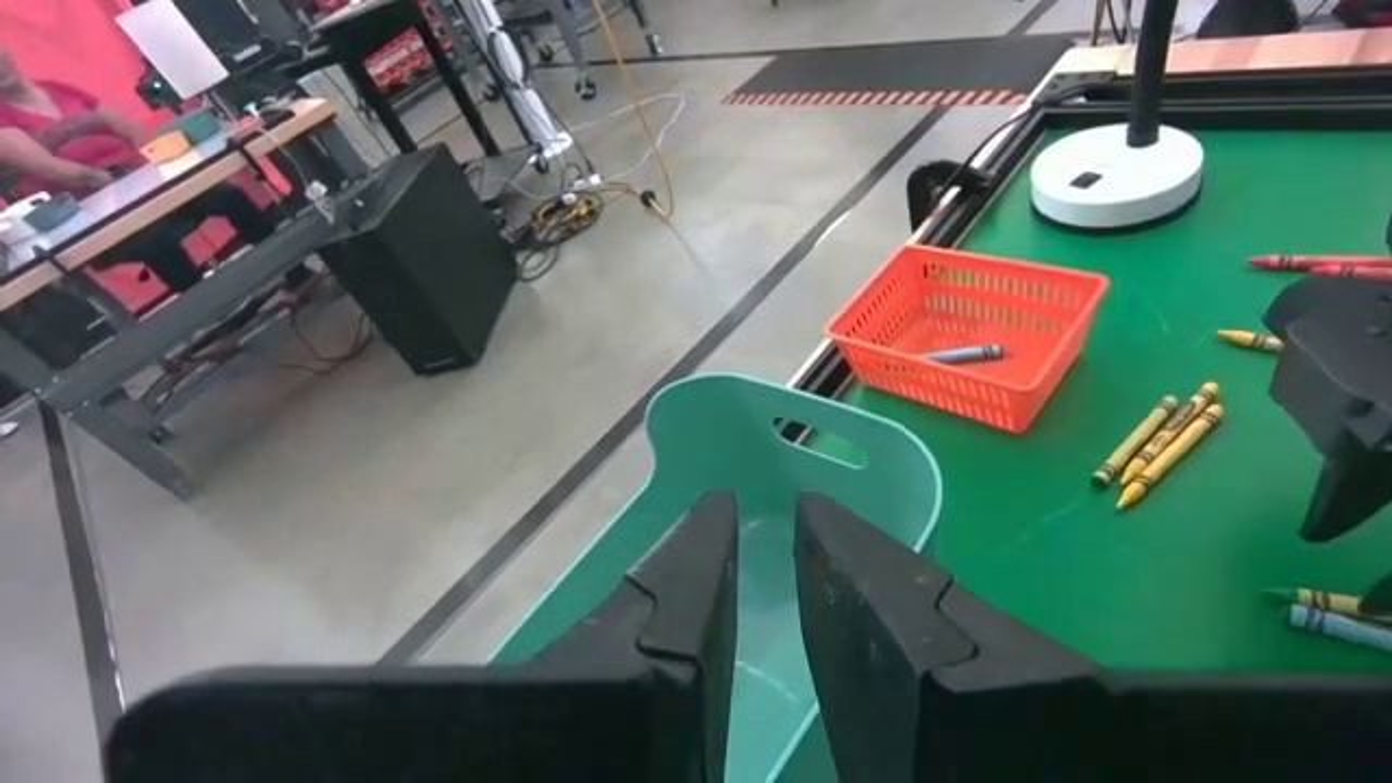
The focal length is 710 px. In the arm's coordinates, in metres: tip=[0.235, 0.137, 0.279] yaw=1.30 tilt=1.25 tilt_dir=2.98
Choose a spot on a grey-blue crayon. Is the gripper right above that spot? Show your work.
Grey-blue crayon: pixel (1312, 618)
Where the gripper would land: below the image
Gap right in the image ≈ 0.192 m
Gap up in the image ≈ 0.109 m
Image right, in the arm's axes = (cos(yaw), sin(yaw)) = (cos(1.30), sin(1.30)) = (0.267, 0.964)
Image up, in the arm's axes = (-sin(yaw), cos(yaw)) = (-0.964, 0.267)
Move = gap right · image right + gap up · image up = 0.192 · (0.267, 0.964) + 0.109 · (-0.964, 0.267) = (-0.054, 0.214) m
Goal = tip + move = (0.235, 0.137) + (-0.054, 0.214) = (0.181, 0.351) m
Distance to move = √((-0.054)² + 0.214²) = 0.221 m
Lined up (within 0.02 m)? 0.221 ≥ 0.02, so no
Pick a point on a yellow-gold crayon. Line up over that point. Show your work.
Yellow-gold crayon: pixel (1206, 394)
Where the gripper would land: below the image
Gap right in the image ≈ 0.219 m
Gap up in the image ≈ 0.250 m
Image right, in the arm's axes = (cos(yaw), sin(yaw)) = (cos(1.30), sin(1.30)) = (0.267, 0.964)
Image up, in the arm's axes = (-sin(yaw), cos(yaw)) = (-0.964, 0.267)
Move = gap right · image right + gap up · image up = 0.219 · (0.267, 0.964) + 0.250 · (-0.964, 0.267) = (-0.183, 0.278) m
Goal = tip + move = (0.235, 0.137) + (-0.183, 0.278) = (0.052, 0.415) m
Distance to move = √((-0.183)² + 0.278²) = 0.333 m
Lined up before moving (within 0.02 m)? 0.333 ≥ 0.02, so no
